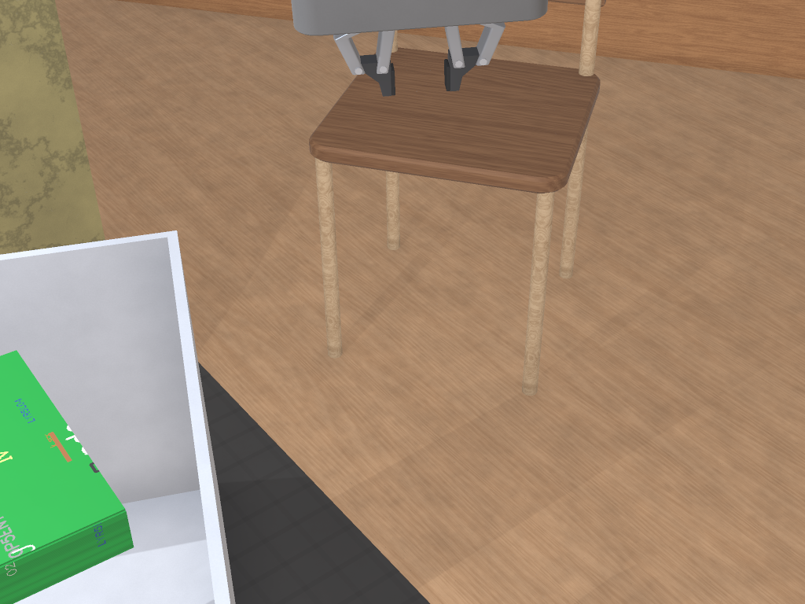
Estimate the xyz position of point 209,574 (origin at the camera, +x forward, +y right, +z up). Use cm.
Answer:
(71.9, -12.8, -18.1)

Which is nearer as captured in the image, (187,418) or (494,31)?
(494,31)

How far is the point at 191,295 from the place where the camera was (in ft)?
7.339

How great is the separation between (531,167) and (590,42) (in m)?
0.361

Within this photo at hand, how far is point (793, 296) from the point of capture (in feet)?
7.265

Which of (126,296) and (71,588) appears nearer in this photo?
(126,296)

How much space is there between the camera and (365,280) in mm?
2273

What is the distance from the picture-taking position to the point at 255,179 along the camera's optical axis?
2.605m

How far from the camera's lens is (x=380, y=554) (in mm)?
735

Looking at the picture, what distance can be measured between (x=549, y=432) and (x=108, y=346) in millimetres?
1313

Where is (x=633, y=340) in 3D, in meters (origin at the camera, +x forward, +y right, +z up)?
(2.106, 0.449, -0.076)

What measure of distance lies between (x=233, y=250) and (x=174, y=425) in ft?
5.427

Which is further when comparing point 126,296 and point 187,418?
point 187,418

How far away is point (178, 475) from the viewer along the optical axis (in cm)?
76.6

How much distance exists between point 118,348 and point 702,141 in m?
2.295

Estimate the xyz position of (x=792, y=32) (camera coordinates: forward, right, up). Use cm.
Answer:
(294.5, 106.0, 73.2)

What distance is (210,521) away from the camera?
0.472 m

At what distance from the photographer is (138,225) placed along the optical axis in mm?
2450

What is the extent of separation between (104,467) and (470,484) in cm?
112.7

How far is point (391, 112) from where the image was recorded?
1886 millimetres

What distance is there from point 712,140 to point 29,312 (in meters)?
2.352
